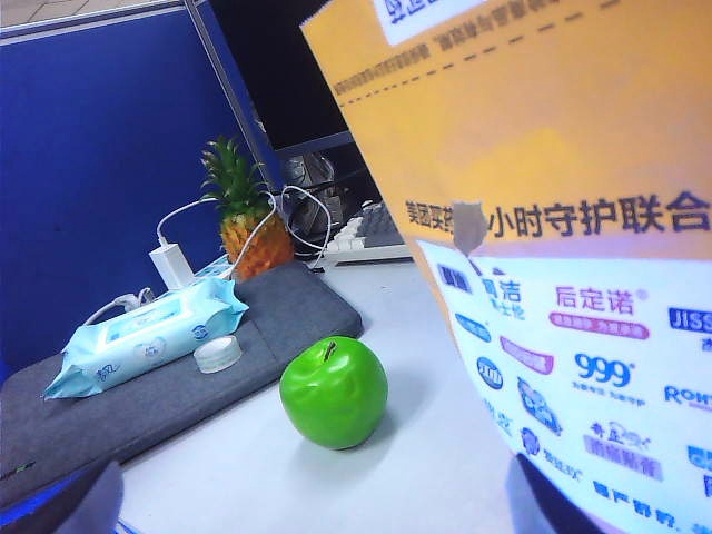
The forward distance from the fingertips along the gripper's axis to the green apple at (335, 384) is 20.0 centimeters.
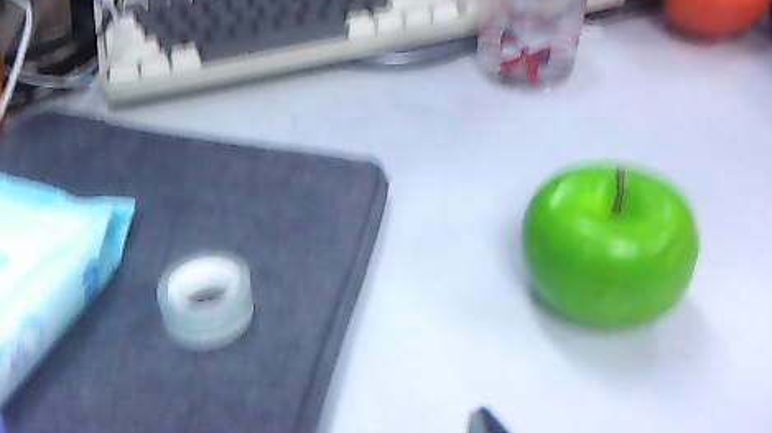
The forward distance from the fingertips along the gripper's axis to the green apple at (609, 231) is 20.9 centimeters.
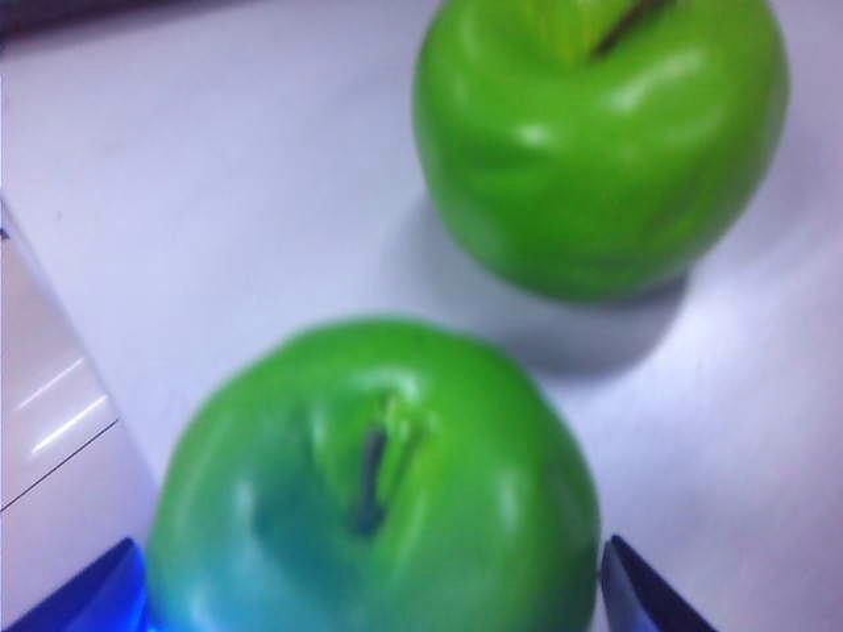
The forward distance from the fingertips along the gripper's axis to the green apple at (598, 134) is 4.9 centimeters.
